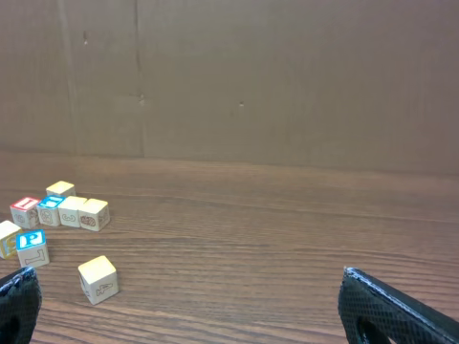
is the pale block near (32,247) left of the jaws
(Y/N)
Y
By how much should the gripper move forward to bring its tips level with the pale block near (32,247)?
0.206 m
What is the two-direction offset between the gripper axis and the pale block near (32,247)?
left: 0.176 m, then down: 0.150 m
